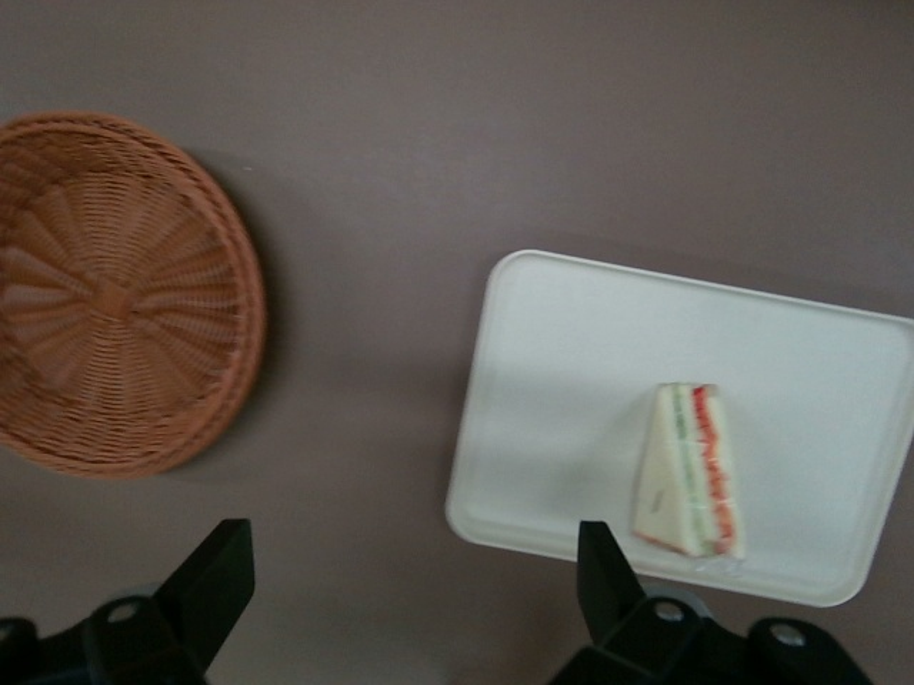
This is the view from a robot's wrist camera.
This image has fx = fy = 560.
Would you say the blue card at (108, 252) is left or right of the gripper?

Not found

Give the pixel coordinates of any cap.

Not found

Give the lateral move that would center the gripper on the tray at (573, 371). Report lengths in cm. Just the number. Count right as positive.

+11.1

